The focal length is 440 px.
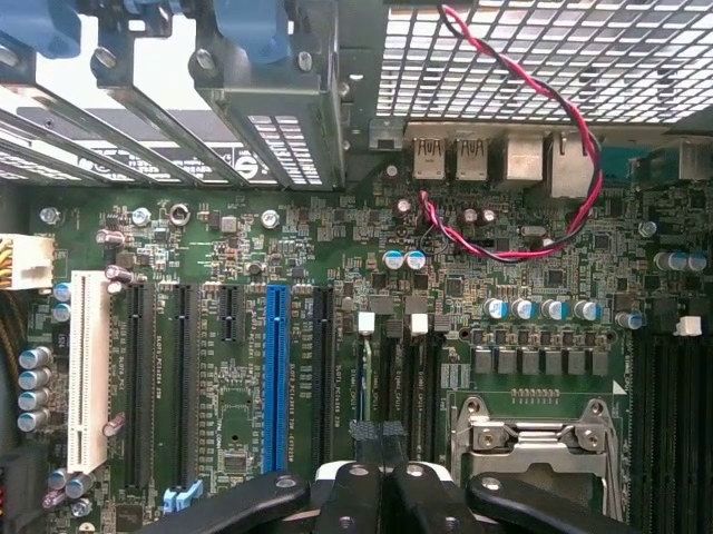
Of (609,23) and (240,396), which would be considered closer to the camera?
(609,23)

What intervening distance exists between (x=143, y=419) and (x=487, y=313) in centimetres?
16.0

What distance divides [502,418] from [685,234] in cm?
11.9

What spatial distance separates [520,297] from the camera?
198 mm

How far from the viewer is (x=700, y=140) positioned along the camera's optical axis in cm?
17.3

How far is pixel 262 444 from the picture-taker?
0.648 feet

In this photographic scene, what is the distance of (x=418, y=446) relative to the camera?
0.195 m

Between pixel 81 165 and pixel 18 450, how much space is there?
0.128m

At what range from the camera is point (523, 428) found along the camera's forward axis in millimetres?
194

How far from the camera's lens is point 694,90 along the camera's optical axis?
0.435ft

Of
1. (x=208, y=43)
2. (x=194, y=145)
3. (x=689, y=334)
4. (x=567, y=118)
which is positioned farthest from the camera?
(x=689, y=334)

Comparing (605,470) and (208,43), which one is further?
(605,470)

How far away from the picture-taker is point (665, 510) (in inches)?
7.68

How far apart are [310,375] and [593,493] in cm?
13.8

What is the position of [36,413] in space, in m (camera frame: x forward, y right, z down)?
(0.192, -0.141, 0.063)

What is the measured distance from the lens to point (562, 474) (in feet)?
0.638

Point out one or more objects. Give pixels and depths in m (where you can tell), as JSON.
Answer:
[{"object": "red-and-black twisted wire", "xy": [587, 138]}, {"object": "silver processor socket", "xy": [535, 446], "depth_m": 0.191}]

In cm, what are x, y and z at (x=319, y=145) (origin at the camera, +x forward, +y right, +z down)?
(12.7, -1.1, -3.7)
